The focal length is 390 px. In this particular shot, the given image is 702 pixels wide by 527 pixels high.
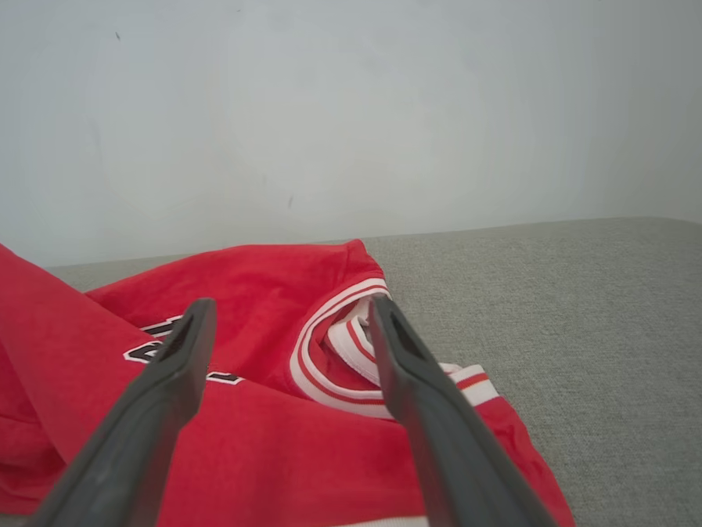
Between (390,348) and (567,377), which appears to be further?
(567,377)

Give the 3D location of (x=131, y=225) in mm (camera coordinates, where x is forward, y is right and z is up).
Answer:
(546, -332, 58)

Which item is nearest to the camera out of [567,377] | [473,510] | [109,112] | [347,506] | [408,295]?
[473,510]

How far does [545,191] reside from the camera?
0.510 metres

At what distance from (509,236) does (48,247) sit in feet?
2.182

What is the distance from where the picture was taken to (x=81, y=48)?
1.431 ft

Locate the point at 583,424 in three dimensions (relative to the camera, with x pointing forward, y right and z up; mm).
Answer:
(189, 108, -75)

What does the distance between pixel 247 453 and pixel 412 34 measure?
0.446 metres

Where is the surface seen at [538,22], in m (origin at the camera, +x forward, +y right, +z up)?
(0.425, 0.197, 0.255)

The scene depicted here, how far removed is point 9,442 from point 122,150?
1.448 ft

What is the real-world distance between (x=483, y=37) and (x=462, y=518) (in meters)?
0.486

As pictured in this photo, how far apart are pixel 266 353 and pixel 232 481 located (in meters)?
0.080

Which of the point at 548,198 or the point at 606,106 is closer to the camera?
the point at 606,106

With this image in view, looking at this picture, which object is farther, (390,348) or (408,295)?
(408,295)

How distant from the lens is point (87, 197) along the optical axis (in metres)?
0.527

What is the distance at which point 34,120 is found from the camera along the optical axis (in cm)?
47.5

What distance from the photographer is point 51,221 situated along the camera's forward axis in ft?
1.788

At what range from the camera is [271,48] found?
439 millimetres

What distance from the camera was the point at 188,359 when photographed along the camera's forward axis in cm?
8.1

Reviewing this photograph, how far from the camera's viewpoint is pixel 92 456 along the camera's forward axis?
0.056 m

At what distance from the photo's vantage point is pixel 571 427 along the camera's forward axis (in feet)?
0.619

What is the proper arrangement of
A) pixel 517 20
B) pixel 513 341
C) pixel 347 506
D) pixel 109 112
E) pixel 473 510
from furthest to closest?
pixel 109 112
pixel 517 20
pixel 513 341
pixel 347 506
pixel 473 510

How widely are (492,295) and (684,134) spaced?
1.249ft
